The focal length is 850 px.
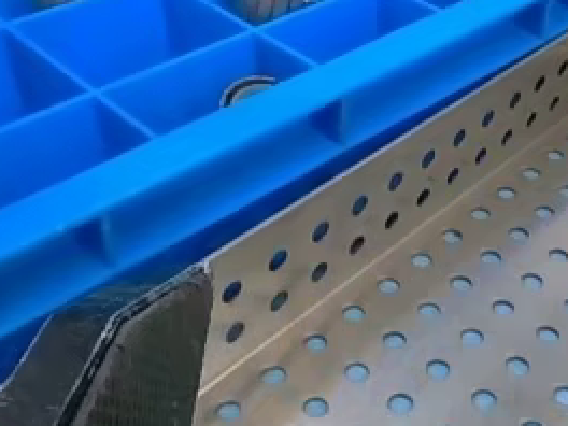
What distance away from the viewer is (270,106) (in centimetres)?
20.8

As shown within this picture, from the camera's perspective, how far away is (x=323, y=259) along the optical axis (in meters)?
0.228

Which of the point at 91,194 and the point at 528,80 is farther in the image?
the point at 528,80

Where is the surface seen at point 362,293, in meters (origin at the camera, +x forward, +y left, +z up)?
(0.237, -0.023, -0.023)

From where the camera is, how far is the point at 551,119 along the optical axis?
293mm

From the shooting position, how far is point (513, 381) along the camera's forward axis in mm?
209

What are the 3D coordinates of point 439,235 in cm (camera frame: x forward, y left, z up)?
(25.4, -4.8, -0.7)

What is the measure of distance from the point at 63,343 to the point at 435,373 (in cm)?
15.2

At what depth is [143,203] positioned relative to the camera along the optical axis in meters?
0.188

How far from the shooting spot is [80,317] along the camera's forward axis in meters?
0.083

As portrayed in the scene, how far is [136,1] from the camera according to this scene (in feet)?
0.978

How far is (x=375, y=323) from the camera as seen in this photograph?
22.8cm

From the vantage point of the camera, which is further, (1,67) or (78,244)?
(1,67)

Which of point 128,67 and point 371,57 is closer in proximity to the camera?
point 371,57

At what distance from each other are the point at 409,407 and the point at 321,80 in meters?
0.085

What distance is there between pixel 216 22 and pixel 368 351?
0.419 ft

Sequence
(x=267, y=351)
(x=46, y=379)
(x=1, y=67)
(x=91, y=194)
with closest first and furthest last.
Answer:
(x=46, y=379) < (x=91, y=194) < (x=267, y=351) < (x=1, y=67)

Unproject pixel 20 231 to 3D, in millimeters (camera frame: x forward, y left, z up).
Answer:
(173, 51, -4)

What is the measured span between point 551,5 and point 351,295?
0.374 ft

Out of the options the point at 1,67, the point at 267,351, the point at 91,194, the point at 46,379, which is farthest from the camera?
the point at 1,67

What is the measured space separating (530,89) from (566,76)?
0.025m

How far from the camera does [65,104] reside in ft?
0.786
